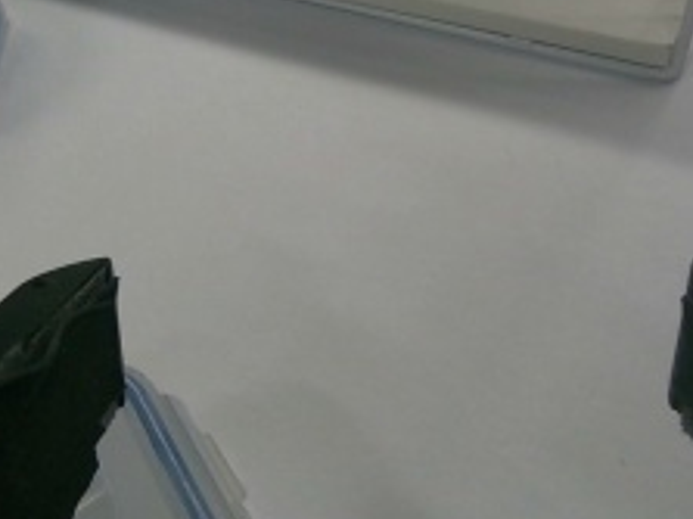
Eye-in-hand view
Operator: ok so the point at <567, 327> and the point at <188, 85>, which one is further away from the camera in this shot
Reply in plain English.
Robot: The point at <188, 85> is the more distant one.
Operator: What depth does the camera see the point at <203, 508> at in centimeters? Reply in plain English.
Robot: Around 14.0 cm.
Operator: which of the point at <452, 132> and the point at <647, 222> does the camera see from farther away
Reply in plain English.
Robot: The point at <452, 132> is the more distant one.
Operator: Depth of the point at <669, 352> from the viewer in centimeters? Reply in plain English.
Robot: The camera is 19.3 cm from the point at <669, 352>.
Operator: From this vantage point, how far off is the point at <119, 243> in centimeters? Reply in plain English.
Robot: Somewhere near 25.3 cm.
